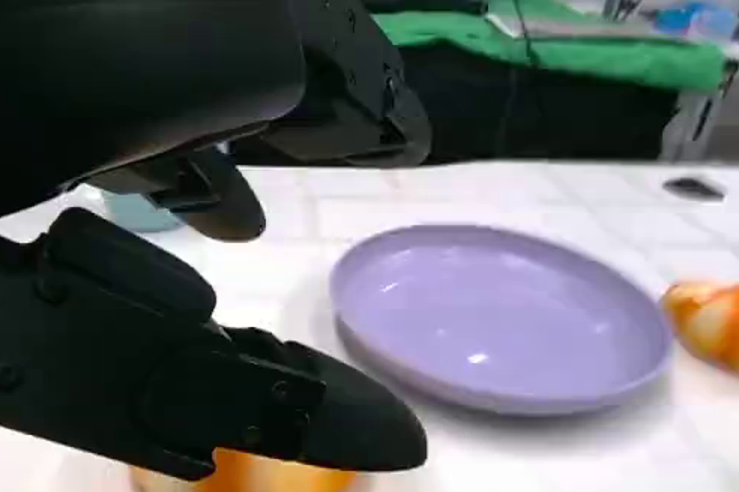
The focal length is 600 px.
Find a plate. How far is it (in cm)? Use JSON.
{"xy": [503, 321], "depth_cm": 37.3}
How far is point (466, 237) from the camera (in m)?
0.436
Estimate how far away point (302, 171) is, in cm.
60.2
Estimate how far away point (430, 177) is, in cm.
60.6
